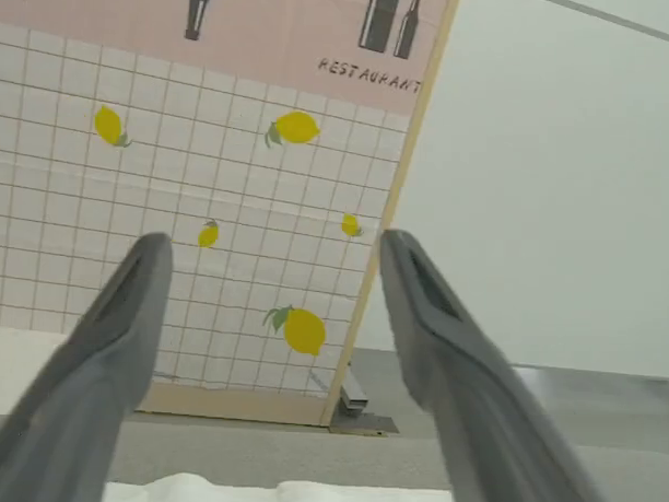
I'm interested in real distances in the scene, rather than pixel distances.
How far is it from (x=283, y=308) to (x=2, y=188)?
50.0cm

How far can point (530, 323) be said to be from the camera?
52.70 inches

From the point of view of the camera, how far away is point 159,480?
36.6 centimetres

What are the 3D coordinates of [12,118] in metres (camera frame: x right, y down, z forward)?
(-0.466, -0.191, 0.712)

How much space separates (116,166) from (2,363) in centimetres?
34.2

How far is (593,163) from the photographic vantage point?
121.7cm

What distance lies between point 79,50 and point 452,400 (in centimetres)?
78.1

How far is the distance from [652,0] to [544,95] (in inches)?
11.11

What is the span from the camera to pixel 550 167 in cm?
118.9

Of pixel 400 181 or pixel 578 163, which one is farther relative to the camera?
pixel 578 163

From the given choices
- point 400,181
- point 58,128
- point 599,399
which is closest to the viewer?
point 58,128

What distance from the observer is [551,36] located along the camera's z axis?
107.7 centimetres

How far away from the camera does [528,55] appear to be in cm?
107.6

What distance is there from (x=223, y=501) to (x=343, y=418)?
785 millimetres

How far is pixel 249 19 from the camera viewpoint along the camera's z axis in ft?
2.50

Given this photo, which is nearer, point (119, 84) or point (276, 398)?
point (119, 84)

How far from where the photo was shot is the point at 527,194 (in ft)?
3.93

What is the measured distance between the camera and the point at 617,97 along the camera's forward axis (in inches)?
46.22

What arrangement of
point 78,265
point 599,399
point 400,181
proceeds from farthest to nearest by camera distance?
point 599,399 > point 400,181 > point 78,265

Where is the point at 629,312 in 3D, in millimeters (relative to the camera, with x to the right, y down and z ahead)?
(704, 145, 1417)

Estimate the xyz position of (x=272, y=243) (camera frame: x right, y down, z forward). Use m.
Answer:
(-0.106, -0.014, 0.908)

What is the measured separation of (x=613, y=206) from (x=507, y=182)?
28.2cm
